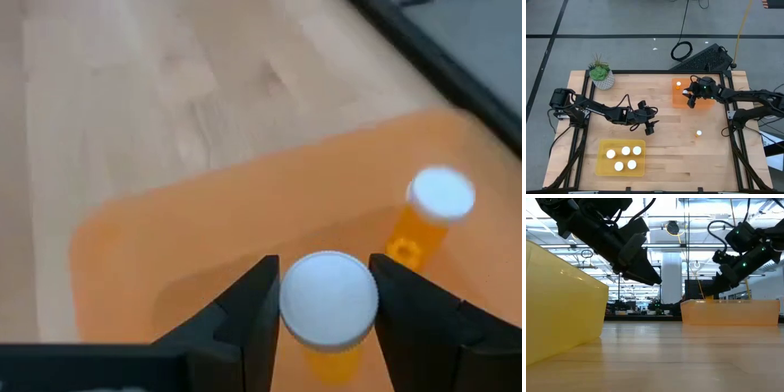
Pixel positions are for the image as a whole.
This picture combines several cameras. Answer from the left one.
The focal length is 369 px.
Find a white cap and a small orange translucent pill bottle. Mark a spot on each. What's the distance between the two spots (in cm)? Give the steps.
White cap: at (434, 216), depth ≈ 14.9 cm
Small orange translucent pill bottle: at (327, 306), depth ≈ 9.2 cm
Difference in the image plane ≈ 5.4 cm
Depth difference = 14.9 - 9.2 = 5.7 cm
Distance = sqrt(difference in the image plane^2 + depth difference^2) = sqrt(5.4^2 + 5.7^2) = 7.9 cm
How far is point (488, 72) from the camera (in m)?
1.686
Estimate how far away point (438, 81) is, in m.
0.288
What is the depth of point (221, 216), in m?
0.217
